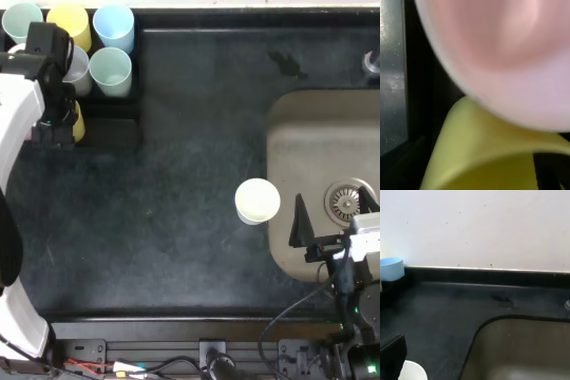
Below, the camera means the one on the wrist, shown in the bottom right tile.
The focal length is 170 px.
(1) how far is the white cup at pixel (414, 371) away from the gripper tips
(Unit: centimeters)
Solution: around 11.8 centimeters
